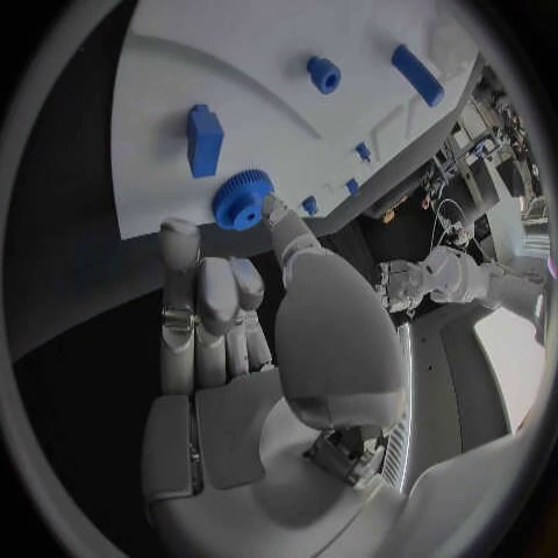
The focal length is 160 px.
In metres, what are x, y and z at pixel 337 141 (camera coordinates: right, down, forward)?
(0.066, -0.115, 0.132)

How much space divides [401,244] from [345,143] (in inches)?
123.77

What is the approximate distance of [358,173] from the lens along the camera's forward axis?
23.1 centimetres

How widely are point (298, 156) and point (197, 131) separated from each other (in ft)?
0.351

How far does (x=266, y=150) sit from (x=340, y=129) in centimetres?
7.7

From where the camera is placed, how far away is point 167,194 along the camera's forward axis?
0.089 meters

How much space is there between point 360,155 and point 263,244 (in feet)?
0.724

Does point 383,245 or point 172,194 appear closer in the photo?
point 172,194

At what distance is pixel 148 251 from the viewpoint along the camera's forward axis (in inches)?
5.16

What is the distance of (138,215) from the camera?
84 millimetres

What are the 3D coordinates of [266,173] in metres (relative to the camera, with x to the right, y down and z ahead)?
(-0.007, -0.077, 0.131)

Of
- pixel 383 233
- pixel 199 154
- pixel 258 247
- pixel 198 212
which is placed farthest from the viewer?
pixel 383 233

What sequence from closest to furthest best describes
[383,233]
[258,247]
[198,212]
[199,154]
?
1. [199,154]
2. [198,212]
3. [258,247]
4. [383,233]

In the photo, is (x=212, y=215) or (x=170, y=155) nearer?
(x=170, y=155)

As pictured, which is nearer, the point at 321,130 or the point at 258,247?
the point at 321,130

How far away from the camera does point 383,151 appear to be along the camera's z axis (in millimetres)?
177

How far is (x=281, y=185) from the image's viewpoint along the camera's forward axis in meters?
0.160

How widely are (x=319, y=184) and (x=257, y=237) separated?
12.6 cm

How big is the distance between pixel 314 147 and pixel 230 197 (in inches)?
3.49

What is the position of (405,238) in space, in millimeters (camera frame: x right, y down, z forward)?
(2376, -583, 2228)

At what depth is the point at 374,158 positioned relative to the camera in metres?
0.203

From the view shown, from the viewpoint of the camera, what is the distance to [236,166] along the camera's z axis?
106mm

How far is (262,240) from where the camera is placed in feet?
0.967
